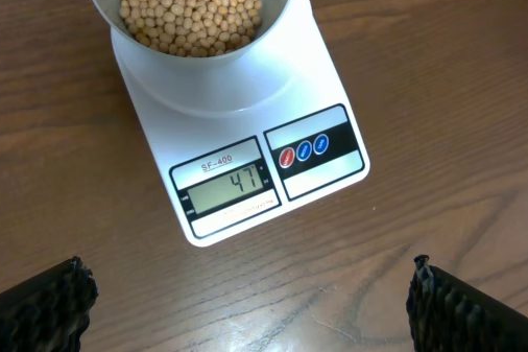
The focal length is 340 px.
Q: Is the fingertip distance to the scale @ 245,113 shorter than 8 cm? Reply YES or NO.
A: NO.
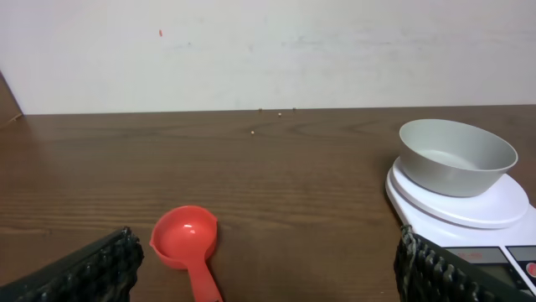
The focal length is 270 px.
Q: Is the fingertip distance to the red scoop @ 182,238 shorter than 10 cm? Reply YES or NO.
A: NO.
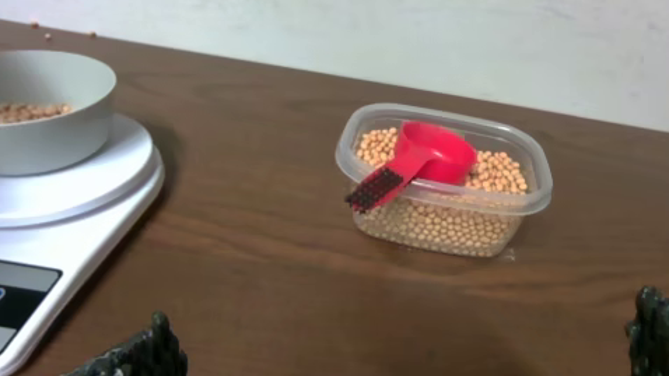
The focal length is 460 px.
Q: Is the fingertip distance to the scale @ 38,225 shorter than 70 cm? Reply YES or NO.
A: YES.
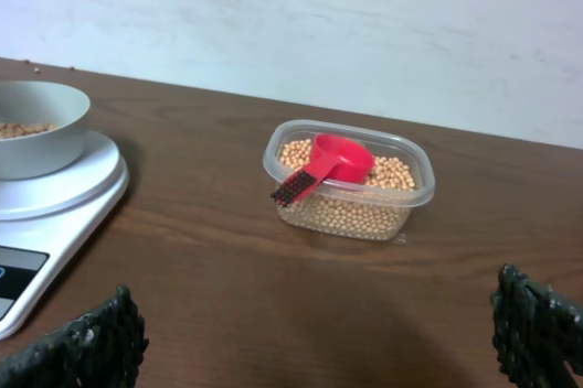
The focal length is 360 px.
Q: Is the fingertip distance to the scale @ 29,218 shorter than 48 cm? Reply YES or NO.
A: YES.
